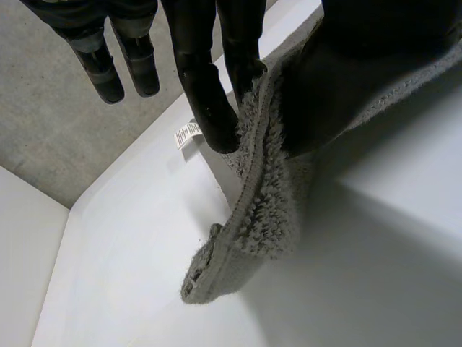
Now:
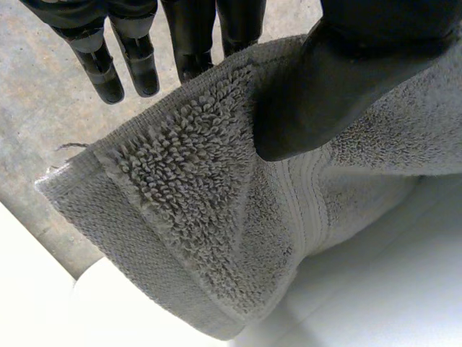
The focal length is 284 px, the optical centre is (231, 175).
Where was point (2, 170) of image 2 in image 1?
out of view
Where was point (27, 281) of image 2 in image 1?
[9, 213]
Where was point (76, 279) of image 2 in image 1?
[69, 208]
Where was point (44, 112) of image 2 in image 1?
out of view
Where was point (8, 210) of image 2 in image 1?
out of view
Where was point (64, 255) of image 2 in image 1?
[50, 187]
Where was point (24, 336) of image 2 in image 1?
[16, 261]
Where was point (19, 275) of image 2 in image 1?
out of view
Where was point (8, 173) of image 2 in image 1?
out of view
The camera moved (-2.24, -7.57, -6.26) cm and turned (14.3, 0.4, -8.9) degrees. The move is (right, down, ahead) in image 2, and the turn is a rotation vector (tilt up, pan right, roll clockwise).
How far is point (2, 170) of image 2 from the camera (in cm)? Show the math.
Match in image 1: out of view, so can't triangulate
Depth by eye ≈ 62.1 cm
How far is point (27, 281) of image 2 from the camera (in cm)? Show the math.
Match in image 1: (9, 213)
Lens distortion: small
With the camera's turn undone = (9, 213) rotated by (-14.3, -0.4, 8.9) degrees = (-15, 251)
Parallax in x = -15 − 27 = -42 px
Pixels from centre = -15 − 231 = -246 px
Depth = (focal length × move right − pixels from centre × move ahead) / parallax = (284 × (-2.24) − (-246) × (-6.26)) / (-42) = (-636.16 − 1539.96) / (-42) = -2176.12 / (-42) = 51.8 cm
